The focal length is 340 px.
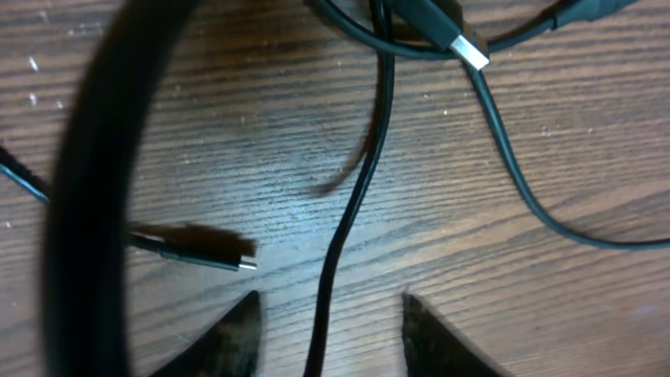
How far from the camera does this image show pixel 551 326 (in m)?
0.198

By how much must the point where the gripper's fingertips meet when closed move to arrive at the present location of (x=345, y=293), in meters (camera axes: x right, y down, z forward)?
(0.005, 0.016, 0.066)

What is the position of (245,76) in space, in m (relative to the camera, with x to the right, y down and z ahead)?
(-0.029, -0.035, 0.107)

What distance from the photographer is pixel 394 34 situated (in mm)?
106

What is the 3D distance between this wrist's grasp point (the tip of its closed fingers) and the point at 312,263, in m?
0.055

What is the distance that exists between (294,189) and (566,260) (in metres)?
0.143

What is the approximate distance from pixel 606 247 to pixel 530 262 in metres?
0.038

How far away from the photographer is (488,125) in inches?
4.99

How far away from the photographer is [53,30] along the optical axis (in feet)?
0.309

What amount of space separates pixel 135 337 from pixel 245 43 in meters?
0.143

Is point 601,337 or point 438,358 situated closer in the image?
point 438,358

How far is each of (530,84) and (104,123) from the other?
0.476 feet

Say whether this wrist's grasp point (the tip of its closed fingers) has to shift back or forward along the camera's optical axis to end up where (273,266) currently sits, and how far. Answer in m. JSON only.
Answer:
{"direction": "forward", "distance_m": 0.052}

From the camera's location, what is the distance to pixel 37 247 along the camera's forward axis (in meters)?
0.127

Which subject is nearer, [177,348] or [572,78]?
[572,78]

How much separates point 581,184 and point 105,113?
18.6 cm

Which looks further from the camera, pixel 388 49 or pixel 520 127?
pixel 520 127

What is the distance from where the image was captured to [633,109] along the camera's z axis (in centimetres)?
13.2

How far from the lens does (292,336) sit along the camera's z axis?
172 mm

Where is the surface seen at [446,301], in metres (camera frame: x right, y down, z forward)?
(0.056, 0.057, 0.174)

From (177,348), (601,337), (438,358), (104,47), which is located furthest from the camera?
(601,337)

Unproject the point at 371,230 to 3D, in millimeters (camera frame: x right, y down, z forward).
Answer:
(15, 18, 145)

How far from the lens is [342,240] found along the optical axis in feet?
0.457

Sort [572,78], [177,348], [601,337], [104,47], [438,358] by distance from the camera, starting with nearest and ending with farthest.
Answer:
[438,358] < [104,47] < [572,78] < [177,348] < [601,337]

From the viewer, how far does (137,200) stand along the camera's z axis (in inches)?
4.85

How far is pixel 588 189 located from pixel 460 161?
6.6 cm

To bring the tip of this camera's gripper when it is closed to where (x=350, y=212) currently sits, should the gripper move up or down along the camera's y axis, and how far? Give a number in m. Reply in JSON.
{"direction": "up", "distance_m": 0.025}
